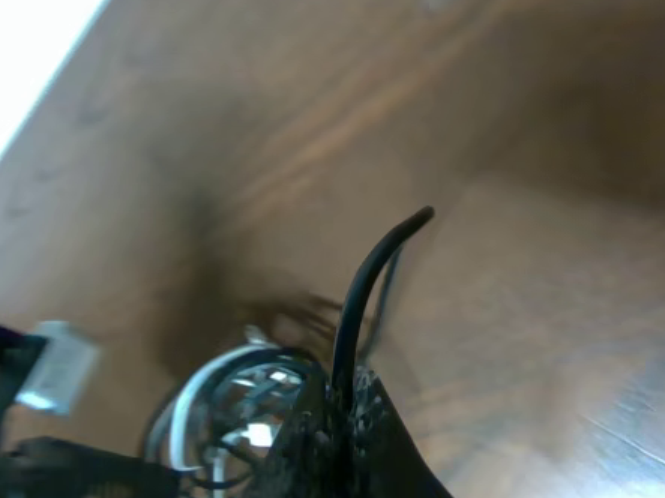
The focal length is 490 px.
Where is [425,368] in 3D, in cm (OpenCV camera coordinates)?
(5.1, 6.5, 26.7)

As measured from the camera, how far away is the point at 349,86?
0.315 meters

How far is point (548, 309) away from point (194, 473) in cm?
22.4

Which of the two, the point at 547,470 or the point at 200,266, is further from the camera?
the point at 200,266

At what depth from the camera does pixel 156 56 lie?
447 millimetres

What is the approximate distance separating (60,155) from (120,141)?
4.82 inches

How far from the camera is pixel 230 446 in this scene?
29.5cm

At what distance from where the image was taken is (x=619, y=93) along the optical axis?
0.225 metres

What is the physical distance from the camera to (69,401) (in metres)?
0.239

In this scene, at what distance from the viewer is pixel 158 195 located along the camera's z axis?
16.69 inches

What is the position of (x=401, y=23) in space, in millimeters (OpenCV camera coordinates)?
(42, -138, 297)

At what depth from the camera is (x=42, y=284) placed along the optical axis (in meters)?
0.536

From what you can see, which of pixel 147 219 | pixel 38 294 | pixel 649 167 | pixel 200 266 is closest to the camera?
pixel 649 167

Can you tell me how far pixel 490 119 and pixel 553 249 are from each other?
7.7 centimetres

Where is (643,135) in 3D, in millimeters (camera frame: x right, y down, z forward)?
(139, -51, 217)

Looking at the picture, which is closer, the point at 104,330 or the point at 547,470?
the point at 547,470

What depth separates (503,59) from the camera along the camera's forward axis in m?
0.258

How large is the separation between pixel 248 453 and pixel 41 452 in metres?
0.111

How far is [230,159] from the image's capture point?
37.5 cm

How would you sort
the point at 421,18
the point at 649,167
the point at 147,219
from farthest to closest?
the point at 147,219 > the point at 421,18 > the point at 649,167

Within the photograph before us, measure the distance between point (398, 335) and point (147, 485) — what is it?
0.538 feet

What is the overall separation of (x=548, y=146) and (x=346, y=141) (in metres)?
0.123

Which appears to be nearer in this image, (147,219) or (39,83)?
(147,219)
